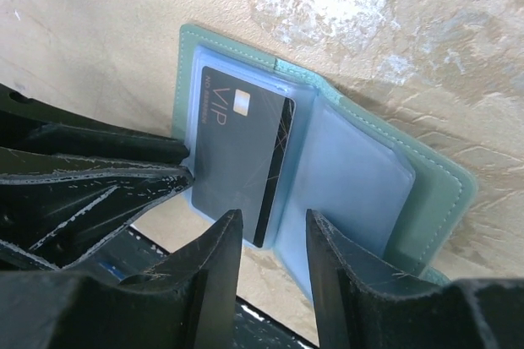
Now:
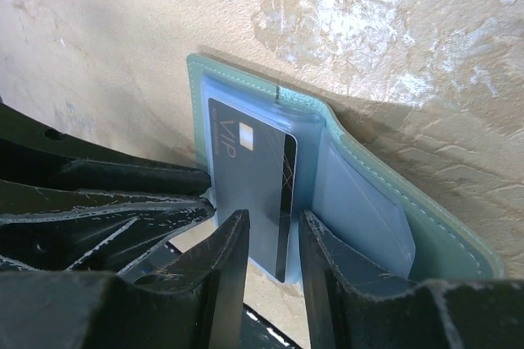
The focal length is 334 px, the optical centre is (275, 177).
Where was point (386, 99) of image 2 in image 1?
[373, 76]
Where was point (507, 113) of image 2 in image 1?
[472, 87]
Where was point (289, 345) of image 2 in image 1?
[264, 319]
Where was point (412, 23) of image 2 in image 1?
[398, 11]
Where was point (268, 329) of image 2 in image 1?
[242, 306]
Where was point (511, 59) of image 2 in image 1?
[476, 43]
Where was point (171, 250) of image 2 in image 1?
[137, 237]
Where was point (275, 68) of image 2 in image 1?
[270, 47]
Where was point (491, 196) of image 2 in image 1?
[457, 157]
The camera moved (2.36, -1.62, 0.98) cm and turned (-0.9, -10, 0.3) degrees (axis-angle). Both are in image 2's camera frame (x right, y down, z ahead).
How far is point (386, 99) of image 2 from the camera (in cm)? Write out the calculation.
Match in image 1: (373, 76)
Lens distortion: small
Without the rotation = (373, 76) rotated by (0.9, 10, -0.3) degrees = (441, 62)
Disparity in x = 441 - 386 = 55 px
Pixels from centre = 441 - 275 = 166 px
Depth = (focal length × move right - pixels from centre × move ahead) / disparity = (334 × 2.36 - 166 × 0.98) / 55 = (788.24 - 162.68) / 55 = 625.56 / 55 = 11.4 cm
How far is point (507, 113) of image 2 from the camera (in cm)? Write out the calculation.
Match in image 1: (472, 87)
Lens distortion: small
Without the rotation = (472, 87) rotated by (0.9, 10, -0.3) degrees = (561, 68)
Disparity in x = 561 - 507 = 54 px
Pixels from centre = 561 - 275 = 286 px
Depth = (focal length × move right - pixels from centre × move ahead) / disparity = (334 × 2.36 - 286 × 0.98) / 54 = (788.24 - 280.28) / 54 = 507.96 / 54 = 9.4 cm
